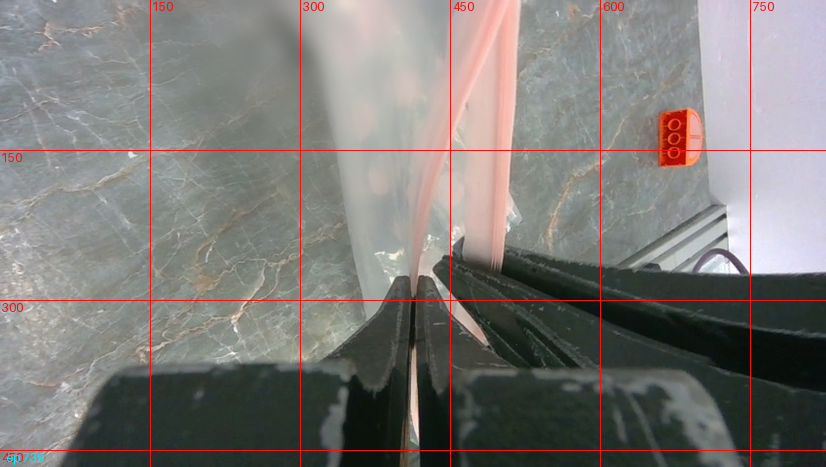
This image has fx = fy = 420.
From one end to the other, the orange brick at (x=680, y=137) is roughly 6.4 centimeters.
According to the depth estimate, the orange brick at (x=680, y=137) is 47.7 centimeters from the camera.
